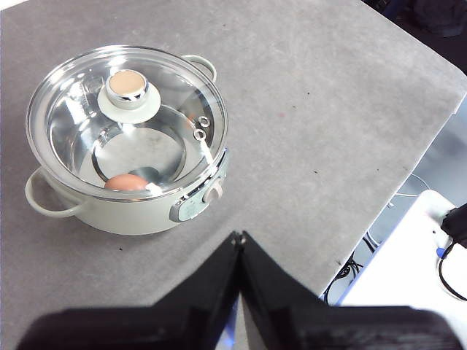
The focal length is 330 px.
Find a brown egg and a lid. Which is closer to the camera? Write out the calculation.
Brown egg: at (125, 181), depth: about 42.3 cm
Lid: at (127, 120), depth: about 38.2 cm
Comparison: 38.2 < 42.3
Answer: lid
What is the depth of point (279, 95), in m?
0.669
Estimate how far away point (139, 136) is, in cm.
55.2
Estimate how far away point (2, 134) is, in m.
0.533
